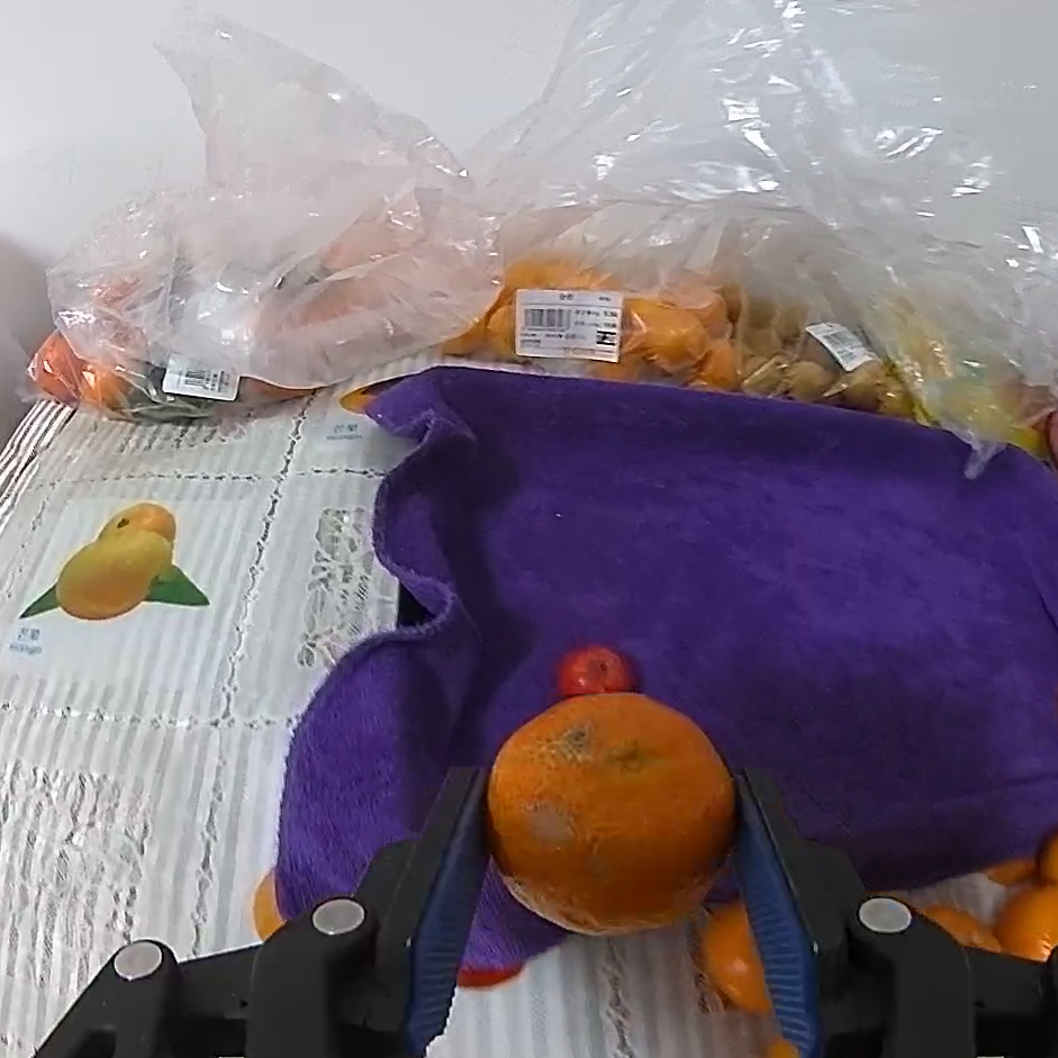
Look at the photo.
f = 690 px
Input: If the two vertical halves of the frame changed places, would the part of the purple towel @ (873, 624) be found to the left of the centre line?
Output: yes
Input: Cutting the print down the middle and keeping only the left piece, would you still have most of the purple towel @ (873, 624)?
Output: no
